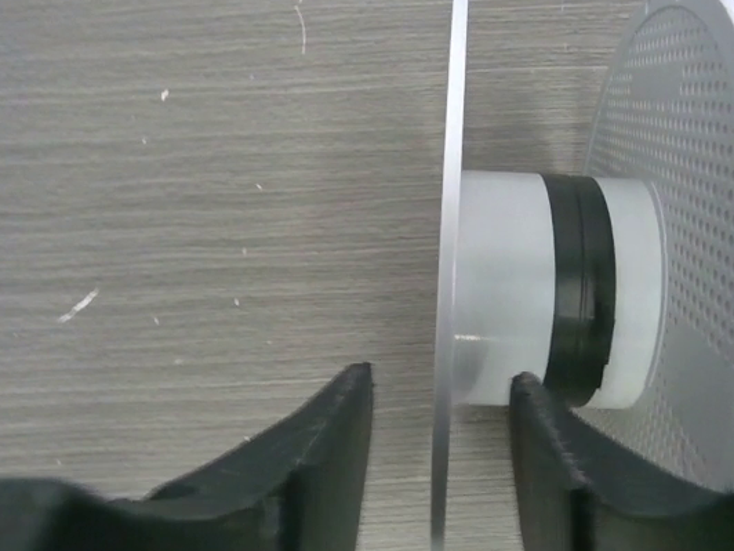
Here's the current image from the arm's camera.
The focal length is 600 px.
(1) For the pale grey two-disc spool at (x=683, y=129) to end up horizontally centred in the image, which way sideways does it need to move?
(A) right
(B) left
Solution: B
(2) Would the gripper fingertips undershoot the pale grey two-disc spool at (x=683, y=129) given a forward move of 9 centimetres?
(A) No
(B) Yes
Solution: A
